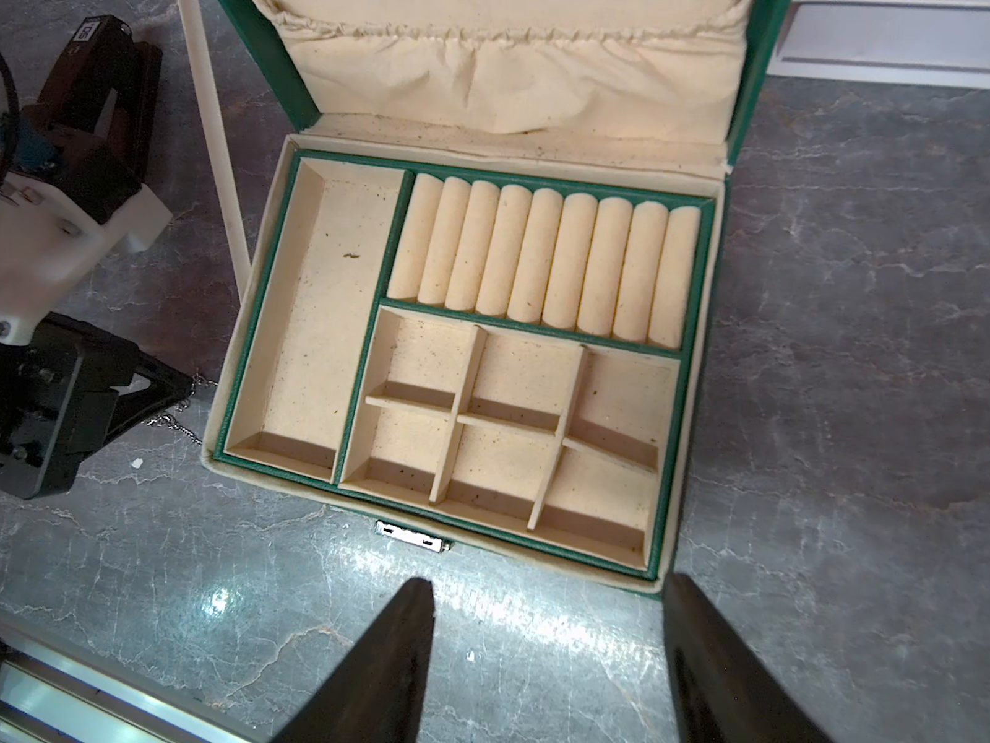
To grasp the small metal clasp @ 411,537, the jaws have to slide left.
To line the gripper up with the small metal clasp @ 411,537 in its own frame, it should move 6.0 cm to the left and 6.3 cm down.
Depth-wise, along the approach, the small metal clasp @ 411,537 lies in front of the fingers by 7.3 cm.
